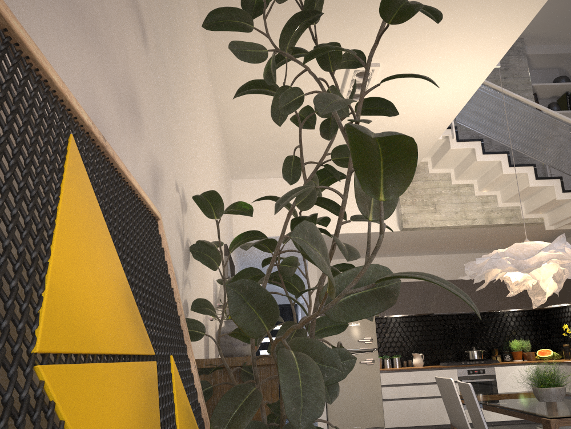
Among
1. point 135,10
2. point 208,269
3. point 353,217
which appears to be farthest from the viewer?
point 208,269

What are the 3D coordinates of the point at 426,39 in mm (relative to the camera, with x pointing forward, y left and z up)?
(4097, -1116, 1380)

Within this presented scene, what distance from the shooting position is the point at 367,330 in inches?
299

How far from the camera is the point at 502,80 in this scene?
7301mm

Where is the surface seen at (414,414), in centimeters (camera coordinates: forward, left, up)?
(739, -192, -297)

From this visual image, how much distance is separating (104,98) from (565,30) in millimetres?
7889

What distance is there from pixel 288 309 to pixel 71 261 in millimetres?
10761

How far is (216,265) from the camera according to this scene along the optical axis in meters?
2.52

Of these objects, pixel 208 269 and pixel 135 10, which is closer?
pixel 135 10

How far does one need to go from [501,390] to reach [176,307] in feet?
24.5

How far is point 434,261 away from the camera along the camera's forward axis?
28.4ft

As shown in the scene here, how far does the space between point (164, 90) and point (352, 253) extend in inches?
46.6

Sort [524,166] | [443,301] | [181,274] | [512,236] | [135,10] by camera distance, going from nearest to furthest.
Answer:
1. [135,10]
2. [181,274]
3. [524,166]
4. [512,236]
5. [443,301]

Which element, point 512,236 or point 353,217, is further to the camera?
point 512,236

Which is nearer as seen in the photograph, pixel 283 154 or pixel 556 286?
pixel 556 286

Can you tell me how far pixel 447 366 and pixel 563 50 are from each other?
5022 millimetres

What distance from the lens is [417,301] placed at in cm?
811

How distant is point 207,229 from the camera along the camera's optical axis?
3.51 meters

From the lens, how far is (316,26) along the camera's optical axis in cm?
386

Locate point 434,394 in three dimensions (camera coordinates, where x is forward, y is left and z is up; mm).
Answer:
(7472, -2245, -2707)

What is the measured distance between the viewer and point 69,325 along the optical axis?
56 cm

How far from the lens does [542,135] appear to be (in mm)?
6103

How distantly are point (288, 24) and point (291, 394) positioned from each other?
1538 mm
